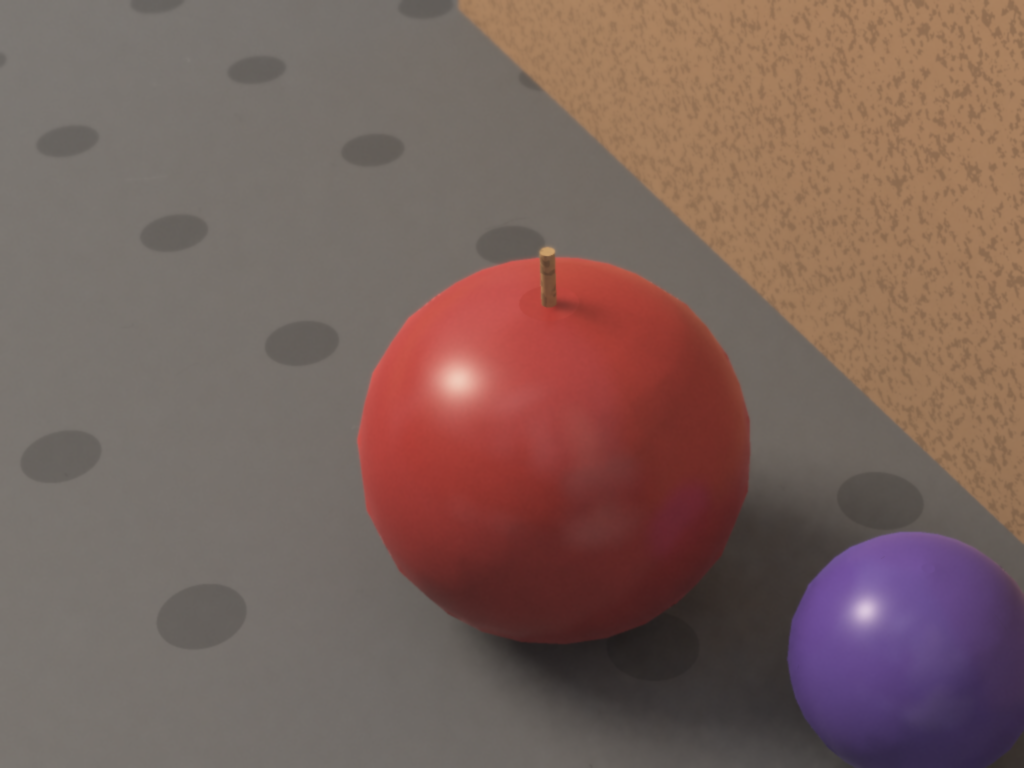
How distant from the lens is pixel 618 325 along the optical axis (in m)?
0.271

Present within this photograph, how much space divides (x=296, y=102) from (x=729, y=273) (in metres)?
0.140

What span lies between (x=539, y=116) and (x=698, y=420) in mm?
196

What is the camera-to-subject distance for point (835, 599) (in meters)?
0.259

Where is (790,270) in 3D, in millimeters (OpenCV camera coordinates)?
(60, -25, 364)

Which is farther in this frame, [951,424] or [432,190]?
[432,190]

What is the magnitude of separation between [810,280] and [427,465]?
12.4cm

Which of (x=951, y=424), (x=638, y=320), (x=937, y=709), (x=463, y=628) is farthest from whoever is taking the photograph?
(x=951, y=424)

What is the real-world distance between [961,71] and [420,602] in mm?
135

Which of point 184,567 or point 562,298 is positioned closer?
point 562,298

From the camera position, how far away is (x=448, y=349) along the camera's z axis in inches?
10.70

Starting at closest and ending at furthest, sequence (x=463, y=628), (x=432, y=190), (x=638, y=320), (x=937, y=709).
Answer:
1. (x=937, y=709)
2. (x=638, y=320)
3. (x=463, y=628)
4. (x=432, y=190)

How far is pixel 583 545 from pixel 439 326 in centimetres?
4.4

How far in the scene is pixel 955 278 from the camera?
30.9cm

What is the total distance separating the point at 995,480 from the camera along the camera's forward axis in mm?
317

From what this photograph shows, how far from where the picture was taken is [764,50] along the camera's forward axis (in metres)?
0.346

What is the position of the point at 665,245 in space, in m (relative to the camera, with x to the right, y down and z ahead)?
(0.036, -0.033, 0.397)

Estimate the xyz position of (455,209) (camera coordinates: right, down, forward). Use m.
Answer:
(-0.014, -0.043, 0.414)

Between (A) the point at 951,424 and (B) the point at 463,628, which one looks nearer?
(B) the point at 463,628

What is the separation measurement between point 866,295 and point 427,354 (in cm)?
10.8

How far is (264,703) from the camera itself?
0.292 metres

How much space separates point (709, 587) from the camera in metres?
0.310

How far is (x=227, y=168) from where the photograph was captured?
1.422 ft
